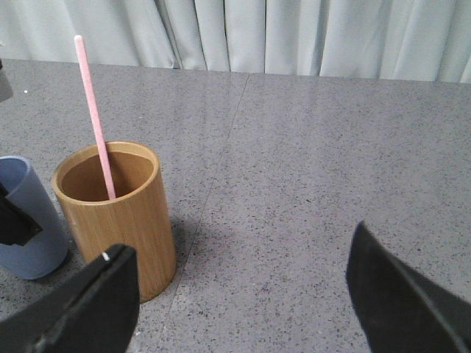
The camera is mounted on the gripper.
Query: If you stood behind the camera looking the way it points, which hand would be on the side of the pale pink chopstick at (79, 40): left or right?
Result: left
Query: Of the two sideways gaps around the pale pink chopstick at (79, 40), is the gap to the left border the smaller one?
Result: yes
